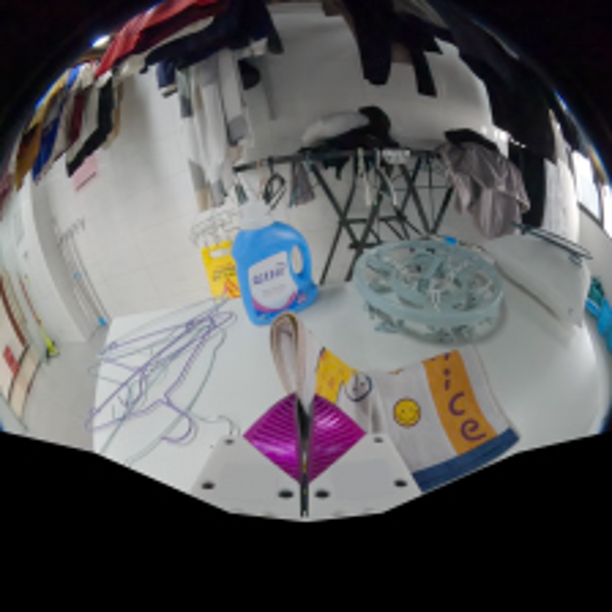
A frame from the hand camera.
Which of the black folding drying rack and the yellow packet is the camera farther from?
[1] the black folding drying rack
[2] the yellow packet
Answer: [2]
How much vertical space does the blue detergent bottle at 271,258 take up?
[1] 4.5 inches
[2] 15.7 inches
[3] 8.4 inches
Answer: [3]
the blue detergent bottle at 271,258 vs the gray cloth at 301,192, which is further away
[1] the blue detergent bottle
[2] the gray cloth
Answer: [2]
